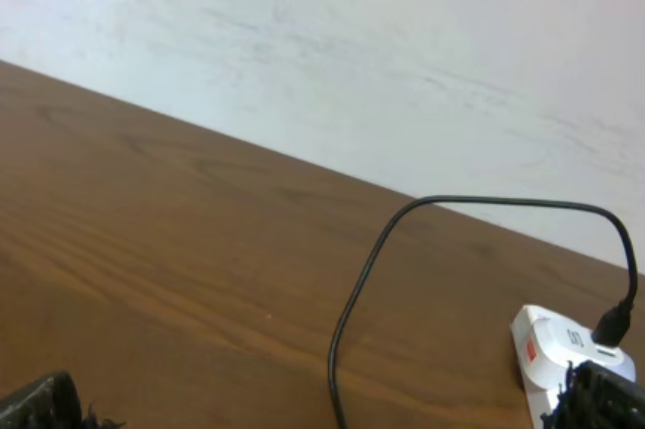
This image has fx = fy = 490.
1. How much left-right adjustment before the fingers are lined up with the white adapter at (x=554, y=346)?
right: 16.2cm
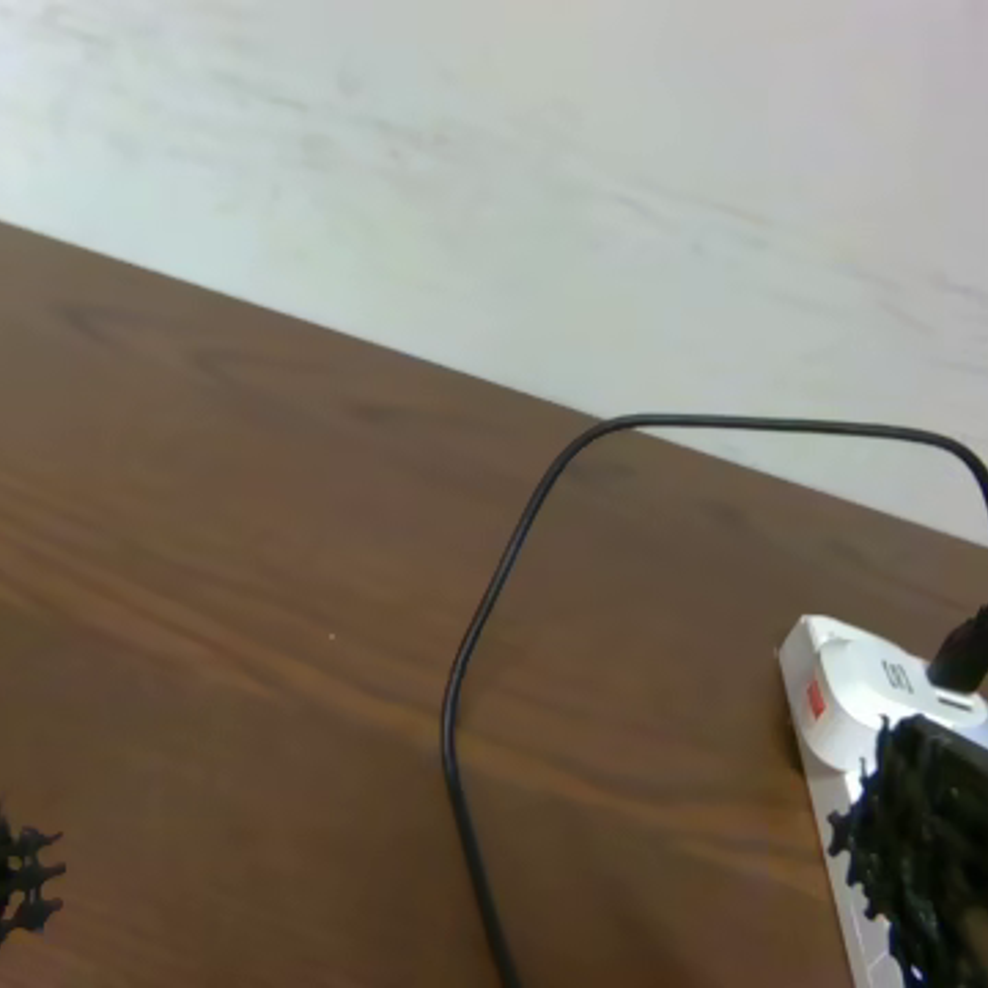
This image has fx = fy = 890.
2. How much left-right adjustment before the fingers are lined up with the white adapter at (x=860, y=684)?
right: 16.6cm
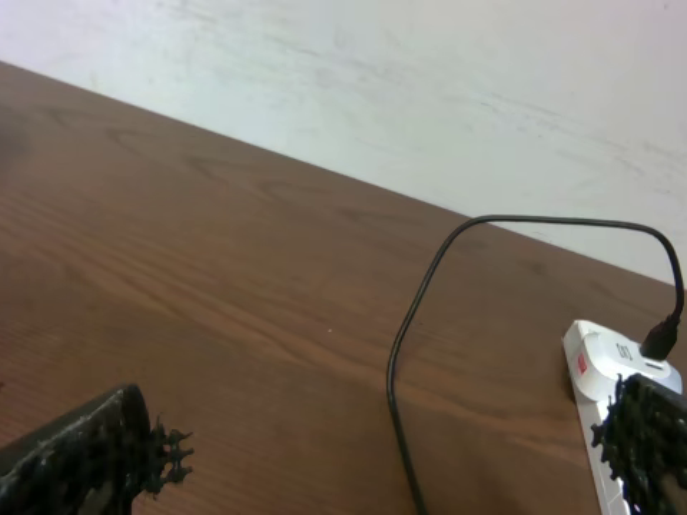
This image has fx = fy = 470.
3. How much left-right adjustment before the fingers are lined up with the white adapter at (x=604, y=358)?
right: 16.2cm
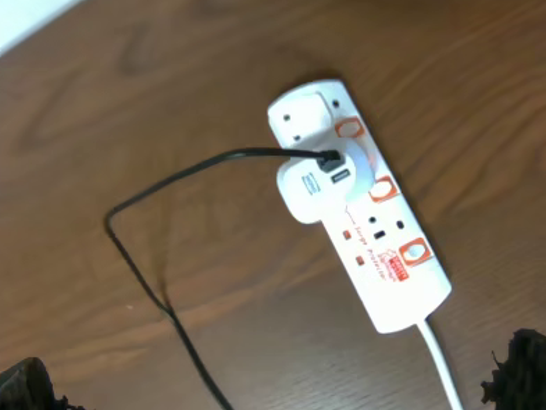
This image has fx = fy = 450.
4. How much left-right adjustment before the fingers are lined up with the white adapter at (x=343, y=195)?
right: 5.7cm
